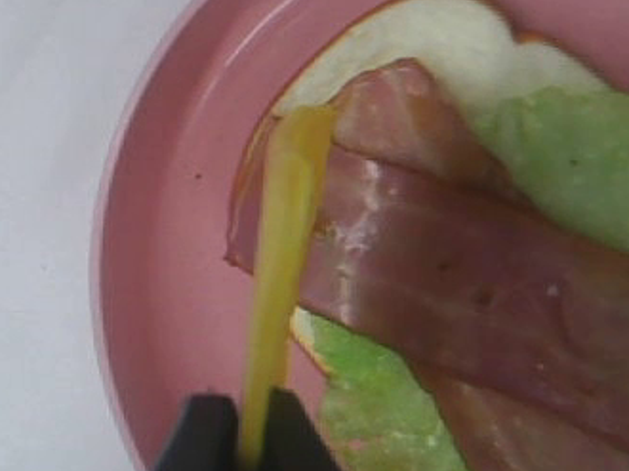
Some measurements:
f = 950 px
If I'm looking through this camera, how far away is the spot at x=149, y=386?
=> about 0.249 meters
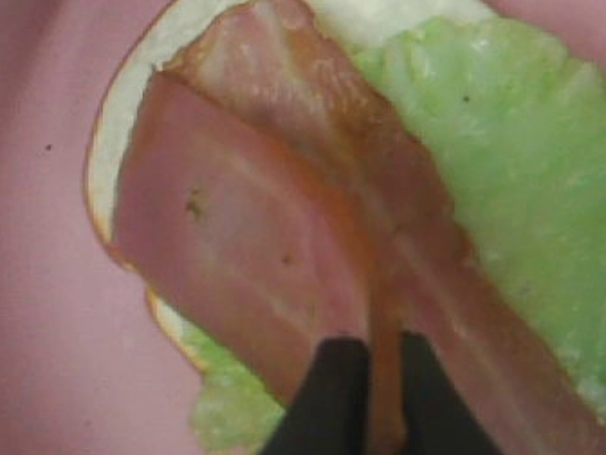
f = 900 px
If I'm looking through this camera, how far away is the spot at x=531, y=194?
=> about 0.184 meters
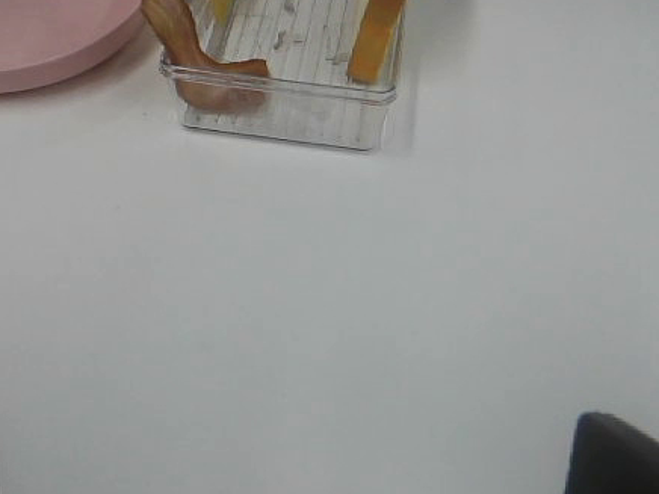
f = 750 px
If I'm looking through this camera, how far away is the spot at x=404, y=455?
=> about 0.341 meters
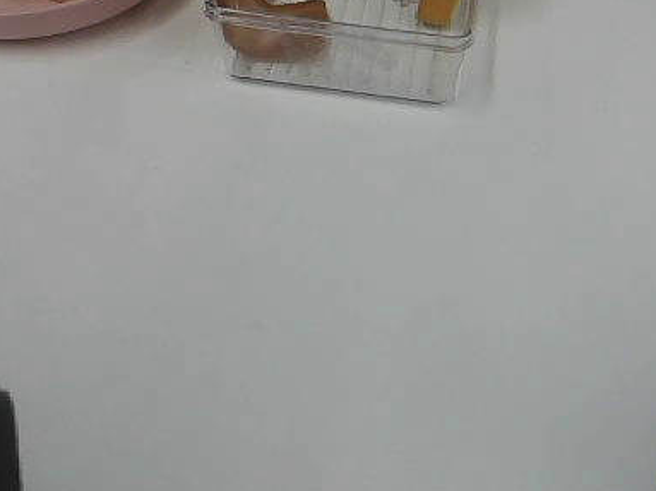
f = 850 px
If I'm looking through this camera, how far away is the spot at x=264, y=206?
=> about 0.407 meters
